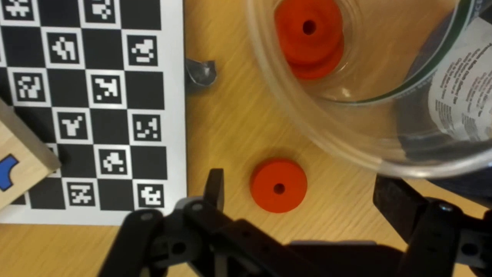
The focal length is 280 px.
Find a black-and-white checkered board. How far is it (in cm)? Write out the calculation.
Position in the image: (95, 102)
Edges: (15, 112), (184, 112)
Apparent size = 184 − 15 = 169 px
True size ≈ 8.9 cm
Depth = focal length × true size / apparent size = 280 × 8.9 / 169 = 14.7 cm
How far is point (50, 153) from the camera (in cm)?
15.3
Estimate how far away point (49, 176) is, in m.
0.16
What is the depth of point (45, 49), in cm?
14.3
